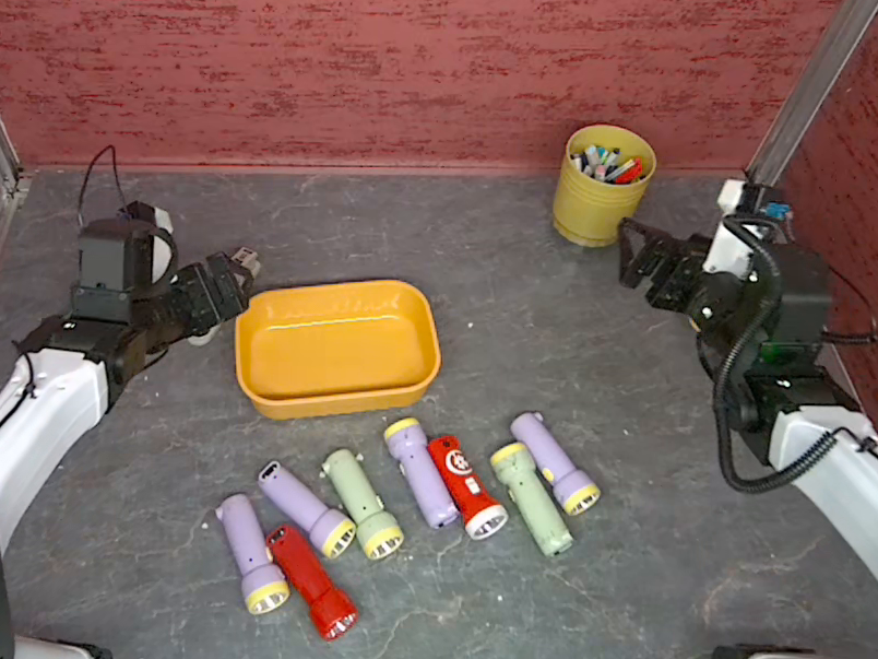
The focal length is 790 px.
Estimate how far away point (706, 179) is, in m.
1.231
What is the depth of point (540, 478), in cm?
90.0
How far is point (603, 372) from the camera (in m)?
1.010
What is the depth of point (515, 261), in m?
1.128
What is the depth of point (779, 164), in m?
1.233
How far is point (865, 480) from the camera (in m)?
0.528
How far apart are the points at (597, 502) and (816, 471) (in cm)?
37.0
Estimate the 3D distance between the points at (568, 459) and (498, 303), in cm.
24.7
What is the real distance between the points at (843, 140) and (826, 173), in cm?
5.8
